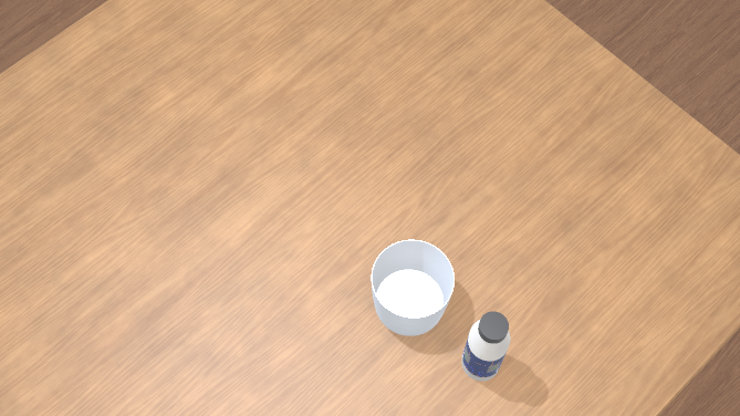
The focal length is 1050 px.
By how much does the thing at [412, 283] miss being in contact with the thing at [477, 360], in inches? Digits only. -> 1.5
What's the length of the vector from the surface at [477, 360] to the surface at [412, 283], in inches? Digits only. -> 5.6
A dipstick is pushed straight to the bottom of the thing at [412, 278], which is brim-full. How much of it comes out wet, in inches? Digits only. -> 2.9
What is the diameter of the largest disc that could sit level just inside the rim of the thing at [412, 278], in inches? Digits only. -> 3.5
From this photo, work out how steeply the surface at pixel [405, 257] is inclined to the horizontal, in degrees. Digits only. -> 86
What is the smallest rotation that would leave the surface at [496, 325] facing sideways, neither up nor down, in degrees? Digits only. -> 90
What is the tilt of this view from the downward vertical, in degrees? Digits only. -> 25
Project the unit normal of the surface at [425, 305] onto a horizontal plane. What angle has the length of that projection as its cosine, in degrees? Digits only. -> 90
